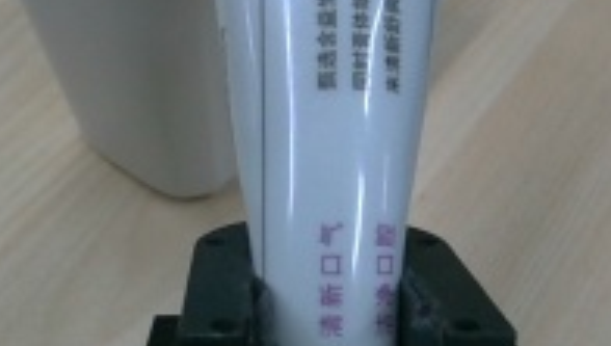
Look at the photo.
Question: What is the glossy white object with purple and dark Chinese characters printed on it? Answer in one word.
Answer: Tube

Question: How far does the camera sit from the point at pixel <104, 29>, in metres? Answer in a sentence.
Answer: In camera coordinates, the point at pixel <104, 29> has a depth of 0.180 m.

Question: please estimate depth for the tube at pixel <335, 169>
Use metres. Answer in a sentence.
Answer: Measured from the camera, the tube at pixel <335, 169> is 0.077 m away.

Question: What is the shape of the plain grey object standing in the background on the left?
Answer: It narrows towards its base and has rounded bottom corners.

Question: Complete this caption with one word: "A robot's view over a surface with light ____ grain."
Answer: Wood

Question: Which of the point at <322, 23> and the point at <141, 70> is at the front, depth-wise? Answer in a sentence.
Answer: Between the point at <322, 23> and the point at <141, 70>, the one closer to the camera is the point at <322, 23>.

